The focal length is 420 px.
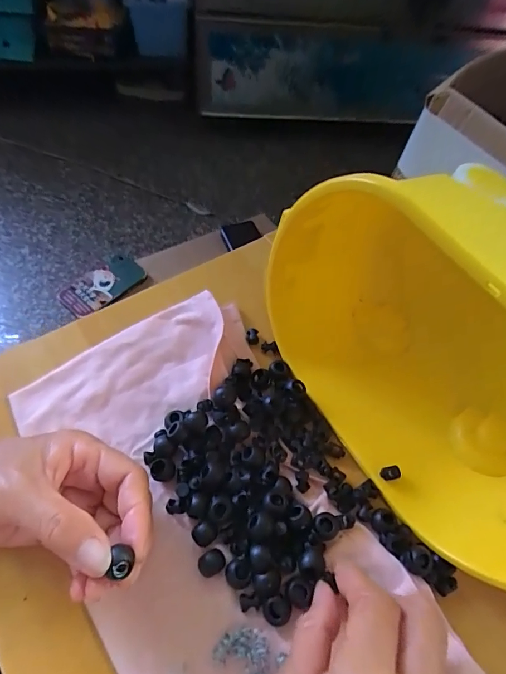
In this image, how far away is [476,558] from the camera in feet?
0.769

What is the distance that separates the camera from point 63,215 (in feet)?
3.836

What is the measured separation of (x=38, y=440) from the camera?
0.242 metres

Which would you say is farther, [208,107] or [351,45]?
[208,107]

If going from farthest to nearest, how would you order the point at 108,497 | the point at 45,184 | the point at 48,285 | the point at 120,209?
1. the point at 45,184
2. the point at 120,209
3. the point at 48,285
4. the point at 108,497

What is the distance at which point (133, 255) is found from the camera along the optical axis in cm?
117.1

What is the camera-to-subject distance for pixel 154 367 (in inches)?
12.19

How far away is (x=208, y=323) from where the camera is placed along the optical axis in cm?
31.9

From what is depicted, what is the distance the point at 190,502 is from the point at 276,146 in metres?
1.267

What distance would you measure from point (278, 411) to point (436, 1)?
1188 millimetres

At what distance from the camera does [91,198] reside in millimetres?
1194

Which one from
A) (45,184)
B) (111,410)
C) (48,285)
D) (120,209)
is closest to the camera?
(111,410)

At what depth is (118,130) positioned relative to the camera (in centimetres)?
122.9

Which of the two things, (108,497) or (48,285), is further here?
(48,285)

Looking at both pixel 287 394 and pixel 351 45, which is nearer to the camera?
pixel 287 394

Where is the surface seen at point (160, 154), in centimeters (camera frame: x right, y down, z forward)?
(-26.2, -51.8, 119.4)

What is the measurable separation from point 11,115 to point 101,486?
1553 millimetres

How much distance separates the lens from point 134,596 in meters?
0.239

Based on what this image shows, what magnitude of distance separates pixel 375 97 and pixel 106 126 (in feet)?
2.722

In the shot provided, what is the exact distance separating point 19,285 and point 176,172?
518 mm

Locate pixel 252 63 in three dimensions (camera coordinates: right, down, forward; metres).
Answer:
(-0.002, -0.752, 1.163)

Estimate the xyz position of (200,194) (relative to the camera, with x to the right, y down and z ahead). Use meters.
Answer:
(-0.150, -0.405, 1.201)

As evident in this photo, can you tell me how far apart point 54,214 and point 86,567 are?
3.855 feet
